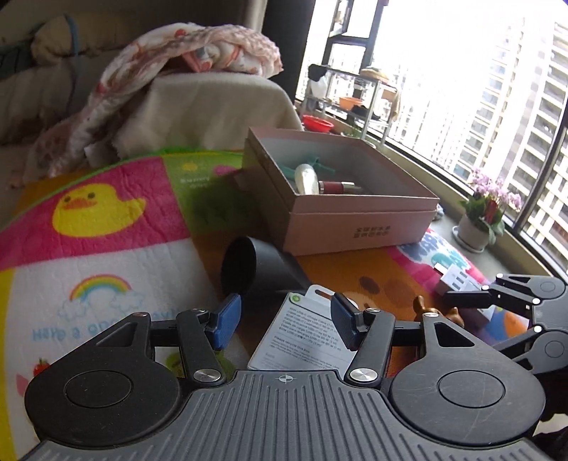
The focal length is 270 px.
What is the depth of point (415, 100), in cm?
202.9
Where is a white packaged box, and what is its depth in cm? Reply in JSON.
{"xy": [301, 333], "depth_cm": 16.2}
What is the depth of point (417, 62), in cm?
186.6
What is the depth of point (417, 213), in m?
0.283
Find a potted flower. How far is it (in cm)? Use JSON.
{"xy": [486, 216], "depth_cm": 132.3}
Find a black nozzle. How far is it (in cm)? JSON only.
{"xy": [255, 273], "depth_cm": 17.3}
